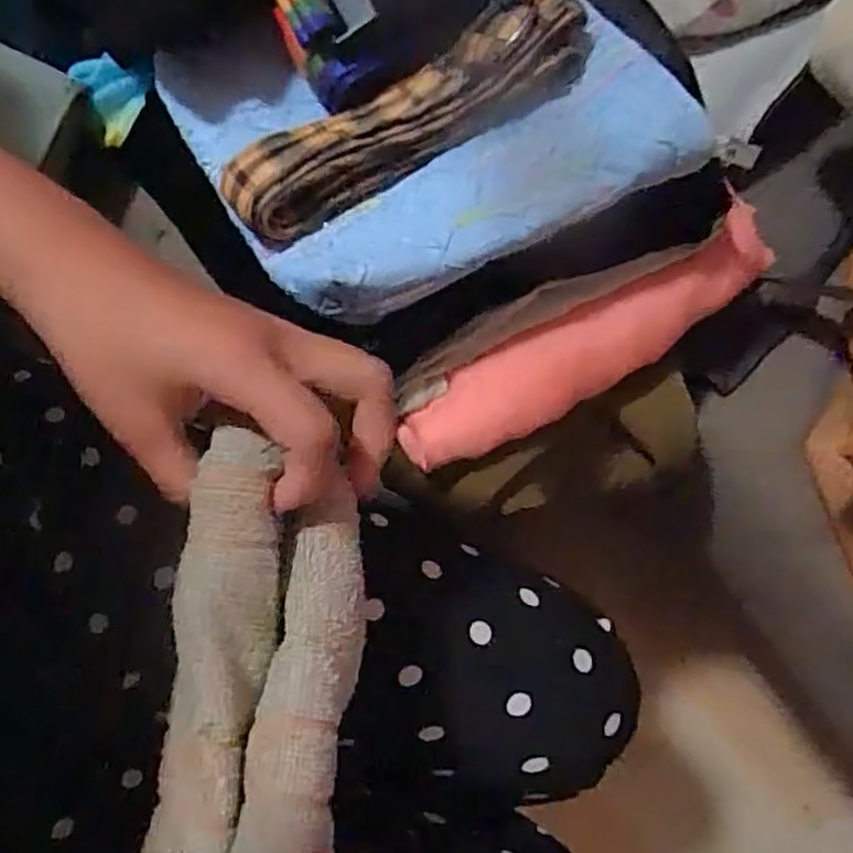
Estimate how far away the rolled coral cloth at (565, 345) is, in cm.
38.1
